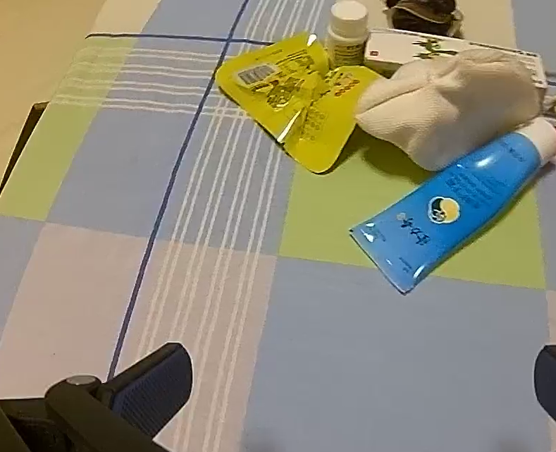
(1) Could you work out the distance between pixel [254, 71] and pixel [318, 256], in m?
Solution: About 0.143 m
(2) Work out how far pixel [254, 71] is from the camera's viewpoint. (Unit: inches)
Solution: About 13.8 in
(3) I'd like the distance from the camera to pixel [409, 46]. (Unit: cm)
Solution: About 33.5 cm
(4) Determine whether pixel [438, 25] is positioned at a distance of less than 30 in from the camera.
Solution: Yes
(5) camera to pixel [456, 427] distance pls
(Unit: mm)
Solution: About 227 mm
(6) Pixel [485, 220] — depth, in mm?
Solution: About 273 mm
